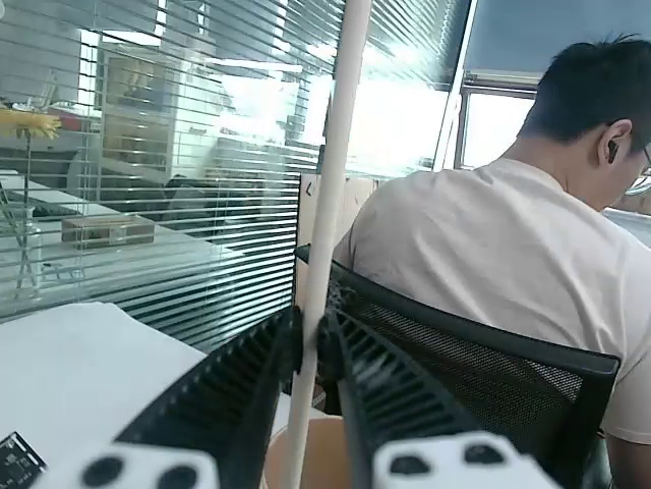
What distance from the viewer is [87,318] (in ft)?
2.430

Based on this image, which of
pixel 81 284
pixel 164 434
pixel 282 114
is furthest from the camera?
pixel 282 114

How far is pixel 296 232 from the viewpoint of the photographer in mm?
1309

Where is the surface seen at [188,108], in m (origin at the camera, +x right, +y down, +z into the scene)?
(-0.285, -0.282, 1.004)

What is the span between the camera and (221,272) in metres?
1.174

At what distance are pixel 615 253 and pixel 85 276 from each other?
869 millimetres

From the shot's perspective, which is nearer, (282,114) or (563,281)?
(563,281)

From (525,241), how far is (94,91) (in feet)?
2.483

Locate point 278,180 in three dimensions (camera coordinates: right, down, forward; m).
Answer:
(-0.118, -0.164, 1.304)

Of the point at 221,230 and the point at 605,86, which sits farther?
the point at 221,230

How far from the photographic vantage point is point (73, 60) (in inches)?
30.89

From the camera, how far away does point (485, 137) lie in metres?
2.407

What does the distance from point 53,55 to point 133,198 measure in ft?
0.940

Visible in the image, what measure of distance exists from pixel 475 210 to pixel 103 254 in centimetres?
68.7

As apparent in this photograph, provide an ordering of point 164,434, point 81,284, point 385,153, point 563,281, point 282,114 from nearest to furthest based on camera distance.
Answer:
point 164,434, point 563,281, point 81,284, point 282,114, point 385,153

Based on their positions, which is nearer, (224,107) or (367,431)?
(367,431)

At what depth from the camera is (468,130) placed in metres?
2.445

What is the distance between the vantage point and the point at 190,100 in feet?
3.297

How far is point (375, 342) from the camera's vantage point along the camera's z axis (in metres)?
0.116

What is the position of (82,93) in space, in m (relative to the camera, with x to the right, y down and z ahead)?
(-0.414, -0.253, 0.808)

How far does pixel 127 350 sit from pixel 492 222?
54.9 centimetres

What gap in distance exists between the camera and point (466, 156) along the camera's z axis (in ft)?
8.076

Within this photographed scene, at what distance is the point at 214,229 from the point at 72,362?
1.824ft
